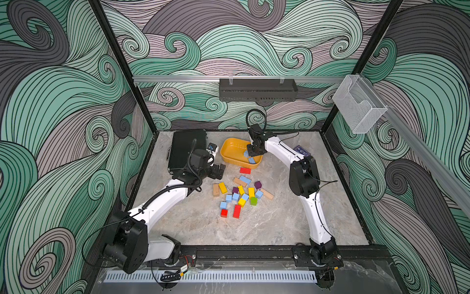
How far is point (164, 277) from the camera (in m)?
0.731
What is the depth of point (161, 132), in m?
1.242
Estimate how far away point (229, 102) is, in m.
1.115
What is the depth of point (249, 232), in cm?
81.7
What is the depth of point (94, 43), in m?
0.739
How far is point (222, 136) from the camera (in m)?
1.211
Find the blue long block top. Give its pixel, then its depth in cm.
(245, 179), 98.3 cm
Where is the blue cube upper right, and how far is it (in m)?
(259, 194), 0.916 m
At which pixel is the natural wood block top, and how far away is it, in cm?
(237, 180), 98.2 cm
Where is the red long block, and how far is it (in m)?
(236, 211), 0.874 m
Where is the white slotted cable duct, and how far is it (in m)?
(215, 276), 0.710 m
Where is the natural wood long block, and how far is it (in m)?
(267, 194), 0.927 m
